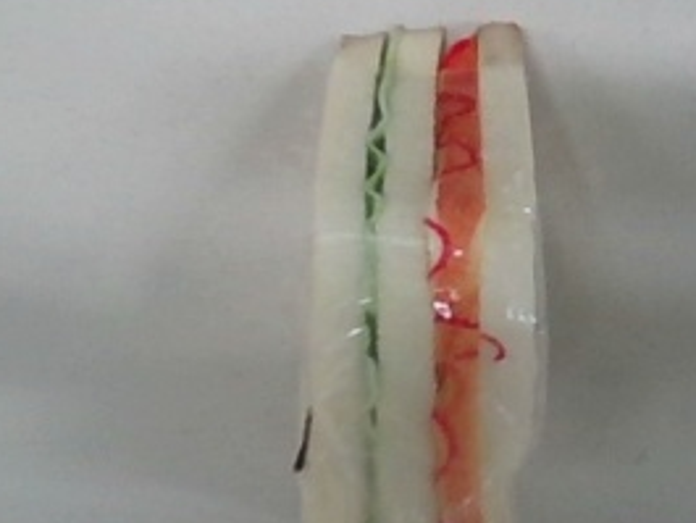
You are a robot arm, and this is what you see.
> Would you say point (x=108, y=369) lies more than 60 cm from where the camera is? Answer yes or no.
no
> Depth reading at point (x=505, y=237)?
Point (x=505, y=237) lies at roughly 22.0 cm from the camera.
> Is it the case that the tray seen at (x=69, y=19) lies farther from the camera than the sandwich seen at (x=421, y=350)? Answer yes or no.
yes
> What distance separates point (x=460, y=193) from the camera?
The estimated depth of point (x=460, y=193) from the camera is 22.6 cm.
